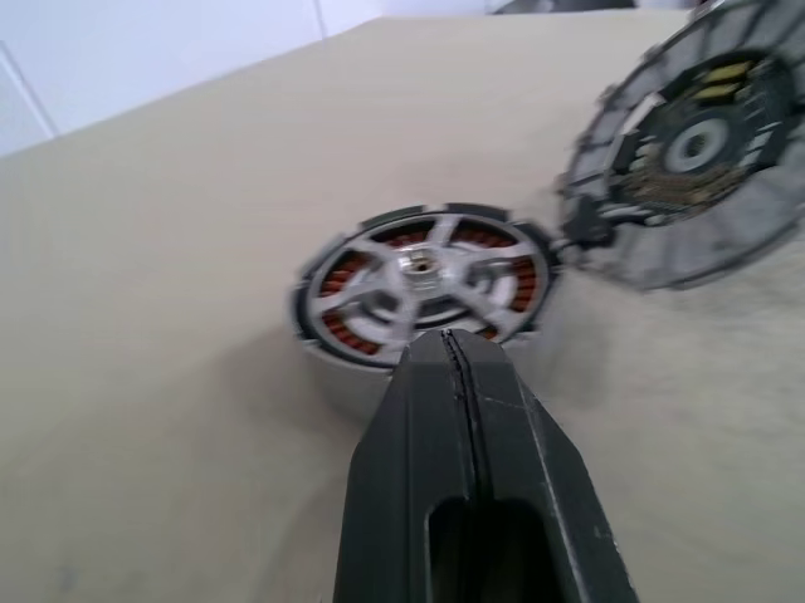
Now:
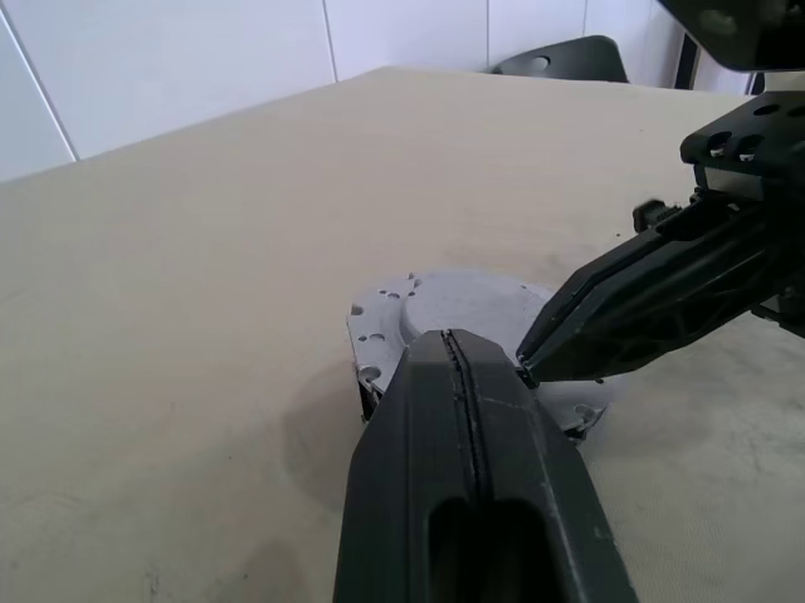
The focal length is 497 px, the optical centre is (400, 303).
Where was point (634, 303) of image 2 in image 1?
moved
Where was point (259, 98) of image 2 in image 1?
[247, 60]
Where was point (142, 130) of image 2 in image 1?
[128, 101]
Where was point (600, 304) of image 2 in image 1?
moved
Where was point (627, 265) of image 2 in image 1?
moved
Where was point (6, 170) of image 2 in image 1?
out of view
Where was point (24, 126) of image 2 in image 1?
out of view
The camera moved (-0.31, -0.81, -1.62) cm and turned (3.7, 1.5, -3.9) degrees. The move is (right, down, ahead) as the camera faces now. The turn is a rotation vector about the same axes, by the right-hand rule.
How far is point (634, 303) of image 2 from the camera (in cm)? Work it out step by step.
In image 1: it moved, so can't triangulate
Estimated depth ≈ 12.5 cm
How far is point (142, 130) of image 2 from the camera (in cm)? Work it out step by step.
In image 1: (128, 101)
Lens distortion: small
Without the rotation = (128, 101) rotated by (-3.7, -1.5, 3.9) degrees = (131, 117)
Parallax in y = 117 - 130 = -13 px
Pixels from centre = 117 - 303 = -186 px
Depth = (focal length × move down - pixels from centre × move ahead) / parallax = (497 × (-0.81) - (-186) × (-1.62)) / (-13) = (-402.57 - 301.32) / (-13) = -703.89 / (-13) = 54.1 cm
